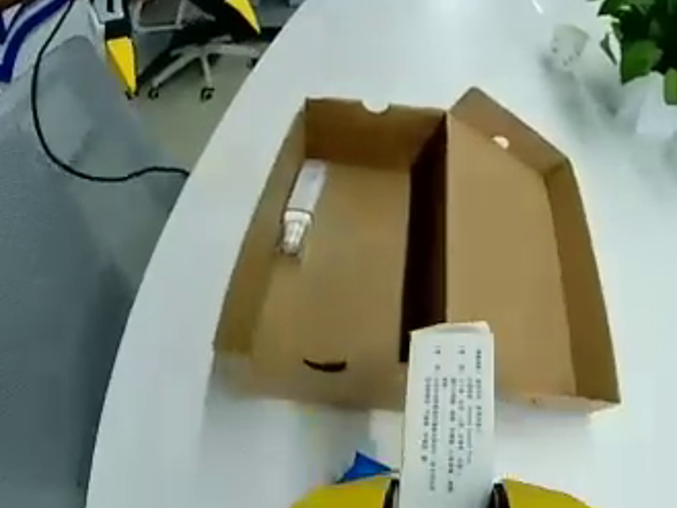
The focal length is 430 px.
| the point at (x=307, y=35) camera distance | 0.741 meters |
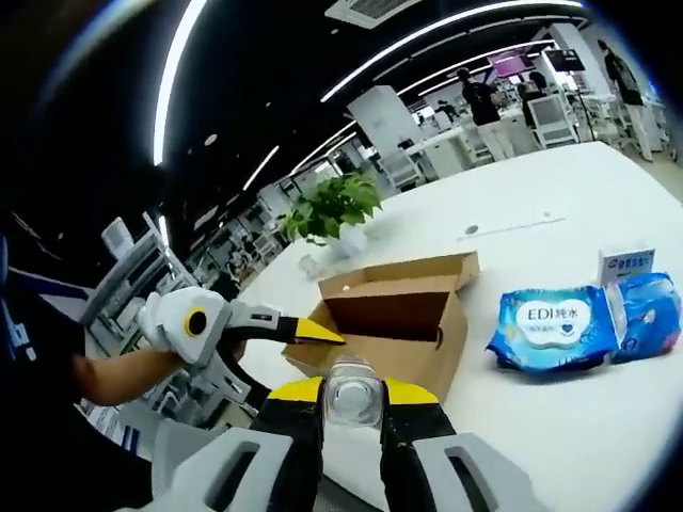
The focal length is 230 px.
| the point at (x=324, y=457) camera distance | 0.260 meters |
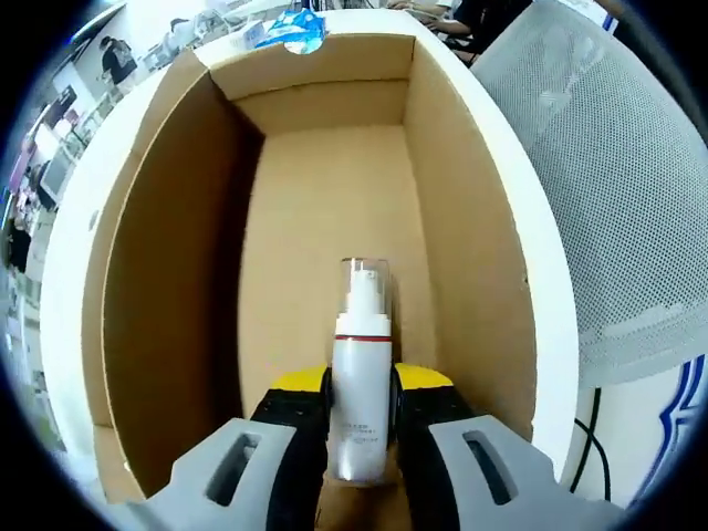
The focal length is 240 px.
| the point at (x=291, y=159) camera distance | 0.171 meters |
